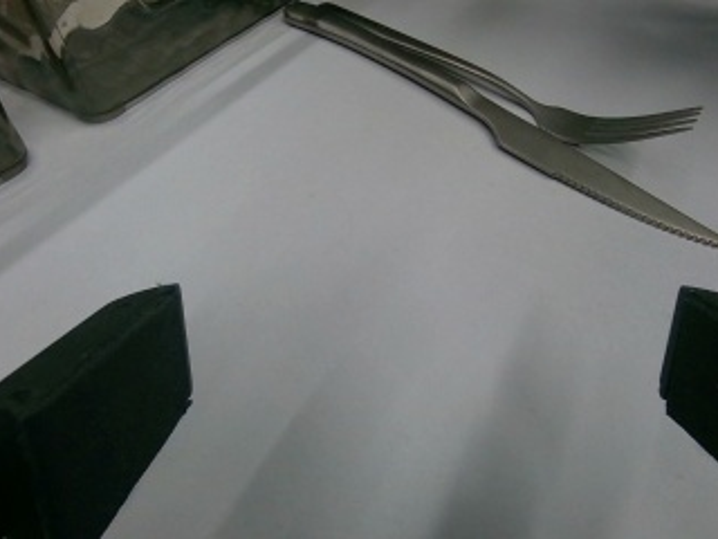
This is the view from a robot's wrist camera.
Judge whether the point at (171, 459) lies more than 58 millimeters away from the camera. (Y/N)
Y
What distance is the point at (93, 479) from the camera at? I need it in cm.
That's 6.4 centimeters.
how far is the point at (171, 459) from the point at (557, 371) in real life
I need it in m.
Somewhere around 0.108 meters.
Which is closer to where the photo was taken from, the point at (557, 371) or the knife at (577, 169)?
Pretty sure it's the point at (557, 371).
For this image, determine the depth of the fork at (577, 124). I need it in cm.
The depth is 20.9 centimeters.
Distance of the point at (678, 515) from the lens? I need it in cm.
The camera is 11.9 centimeters from the point at (678, 515).
